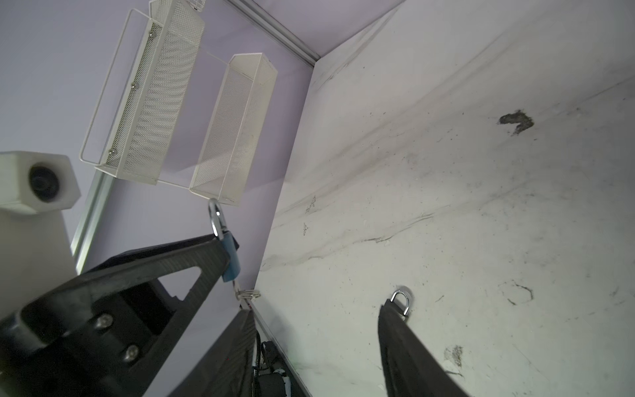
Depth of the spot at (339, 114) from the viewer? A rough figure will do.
0.52 m.
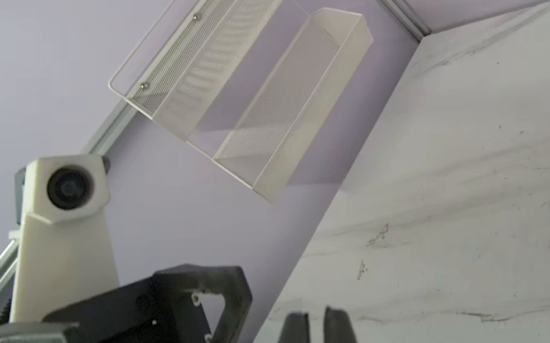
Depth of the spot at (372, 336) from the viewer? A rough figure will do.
0.49 m.
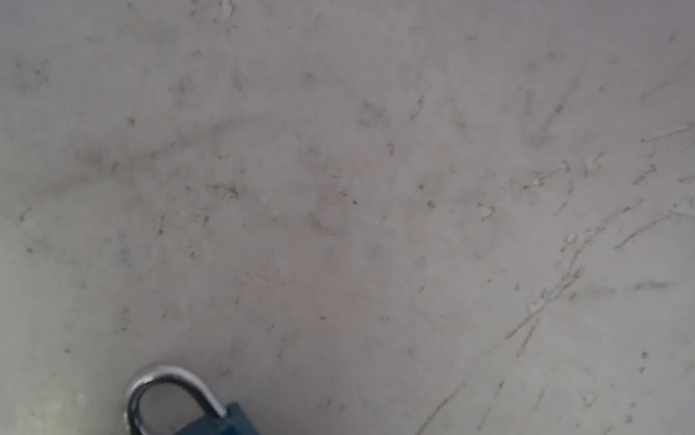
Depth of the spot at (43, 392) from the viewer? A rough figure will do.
0.08 m.
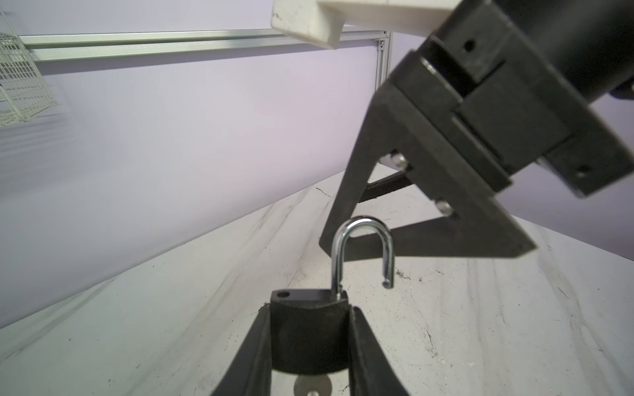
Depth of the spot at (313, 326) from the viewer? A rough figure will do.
0.08 m.
